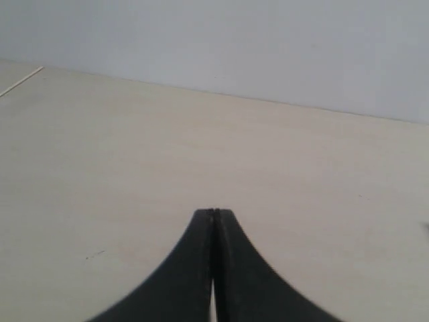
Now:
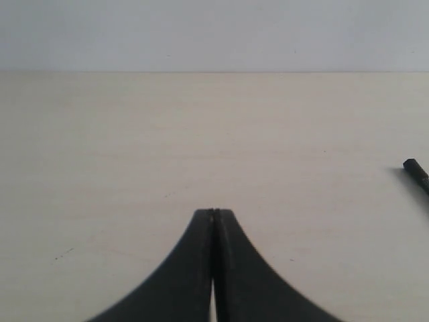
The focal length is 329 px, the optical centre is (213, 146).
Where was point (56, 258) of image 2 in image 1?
[89, 257]
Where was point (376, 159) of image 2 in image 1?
[413, 211]
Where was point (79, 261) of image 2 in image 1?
[110, 264]
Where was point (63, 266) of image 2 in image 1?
[94, 266]
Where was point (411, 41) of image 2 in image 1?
out of view
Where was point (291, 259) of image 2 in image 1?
[318, 301]
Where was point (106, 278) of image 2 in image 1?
[134, 285]
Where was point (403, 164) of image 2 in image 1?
out of view
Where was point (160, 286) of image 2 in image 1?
on the gripper
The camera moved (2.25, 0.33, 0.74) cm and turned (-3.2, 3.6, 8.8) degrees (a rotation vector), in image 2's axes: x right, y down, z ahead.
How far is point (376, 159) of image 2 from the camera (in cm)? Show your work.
Same point in image 1: (413, 211)
Lens distortion: small
Corrected for the turn = (413, 211) rotated by (3.2, -3.6, -8.8) degrees = (390, 162)
Parallax in x = 390 - 376 = 14 px
Pixels from centre = 390 - 213 = 177 px
Depth = (focal length * move right - pixels from centre * move ahead) / parallax = (329 * 2.25 - 177 * 0.74) / 14 = (740.25 - 130.98) / 14 = 609.27 / 14 = 43.5 cm
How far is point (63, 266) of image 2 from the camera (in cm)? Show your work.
Same point in image 1: (94, 266)
Lens distortion: small
Corrected for the turn = (94, 266) rotated by (3.2, -3.6, -8.8) degrees = (91, 266)
Parallax in x = 91 - 63 = 28 px
Pixels from centre = 91 - 213 = -122 px
Depth = (focal length * move right - pixels from centre * move ahead) / parallax = (329 * 2.25 - (-122) * 0.74) / 28 = (740.25 - (-90.28)) / 28 = 830.53 / 28 = 29.7 cm
